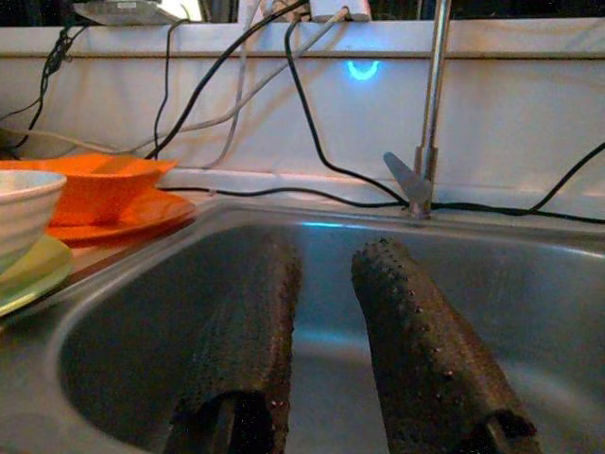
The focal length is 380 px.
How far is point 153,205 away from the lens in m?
0.433

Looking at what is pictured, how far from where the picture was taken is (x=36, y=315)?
0.221 metres

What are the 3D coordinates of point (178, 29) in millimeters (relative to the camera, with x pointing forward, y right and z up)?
(519, -169, 258)

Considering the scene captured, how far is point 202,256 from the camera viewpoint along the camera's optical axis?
397mm

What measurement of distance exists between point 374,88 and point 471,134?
138 mm

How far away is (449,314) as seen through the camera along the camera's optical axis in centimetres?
6.9

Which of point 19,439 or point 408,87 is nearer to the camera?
point 19,439

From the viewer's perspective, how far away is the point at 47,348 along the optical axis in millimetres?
197

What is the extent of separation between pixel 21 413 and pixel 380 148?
1.491 ft

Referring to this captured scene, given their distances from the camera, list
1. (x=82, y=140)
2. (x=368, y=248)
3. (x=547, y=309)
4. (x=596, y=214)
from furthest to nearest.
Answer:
(x=82, y=140) → (x=596, y=214) → (x=547, y=309) → (x=368, y=248)

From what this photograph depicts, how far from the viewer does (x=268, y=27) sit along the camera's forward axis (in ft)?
1.603

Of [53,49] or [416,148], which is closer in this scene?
[416,148]

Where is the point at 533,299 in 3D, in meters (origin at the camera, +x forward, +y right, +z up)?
(0.414, 0.254, -0.089)

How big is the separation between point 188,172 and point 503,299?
458mm

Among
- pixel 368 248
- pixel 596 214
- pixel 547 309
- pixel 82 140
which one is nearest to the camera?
pixel 368 248

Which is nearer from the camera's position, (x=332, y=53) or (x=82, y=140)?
(x=332, y=53)

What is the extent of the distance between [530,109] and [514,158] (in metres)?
0.061

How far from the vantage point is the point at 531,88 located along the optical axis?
45.8cm

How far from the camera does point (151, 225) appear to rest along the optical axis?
362 millimetres

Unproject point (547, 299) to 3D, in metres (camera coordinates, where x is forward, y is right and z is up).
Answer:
(0.407, 0.265, -0.087)

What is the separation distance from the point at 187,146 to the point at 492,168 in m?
0.429

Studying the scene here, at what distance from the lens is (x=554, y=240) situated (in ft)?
1.355

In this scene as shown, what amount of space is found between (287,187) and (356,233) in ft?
0.467
